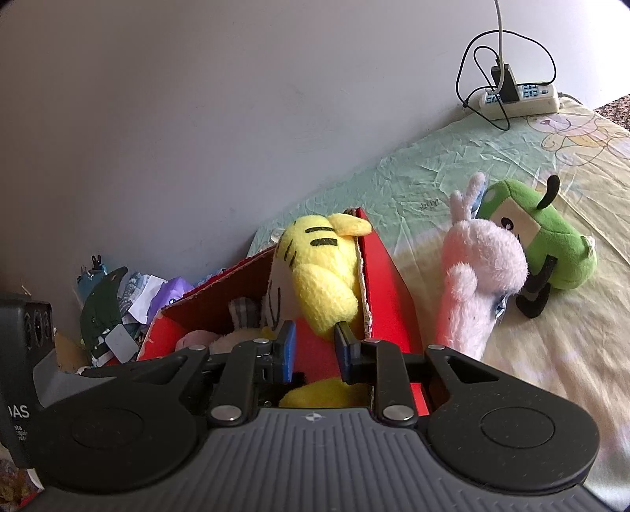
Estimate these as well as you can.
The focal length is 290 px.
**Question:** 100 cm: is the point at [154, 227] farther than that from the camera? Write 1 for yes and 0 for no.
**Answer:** 0

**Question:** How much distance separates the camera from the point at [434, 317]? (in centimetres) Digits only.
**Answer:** 26.7

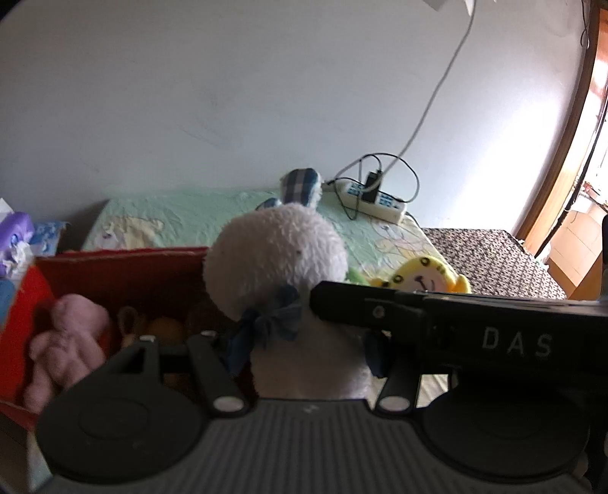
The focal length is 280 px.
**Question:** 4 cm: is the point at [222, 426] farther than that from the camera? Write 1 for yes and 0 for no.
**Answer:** 1

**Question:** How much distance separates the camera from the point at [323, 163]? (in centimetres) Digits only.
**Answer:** 69.1

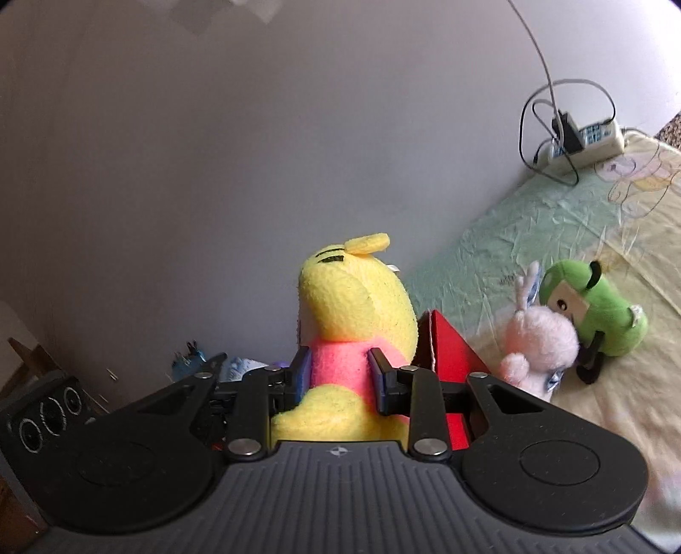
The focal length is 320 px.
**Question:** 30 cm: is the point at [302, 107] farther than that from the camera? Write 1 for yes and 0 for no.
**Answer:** 1

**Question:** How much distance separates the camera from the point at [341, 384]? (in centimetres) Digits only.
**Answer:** 11.3

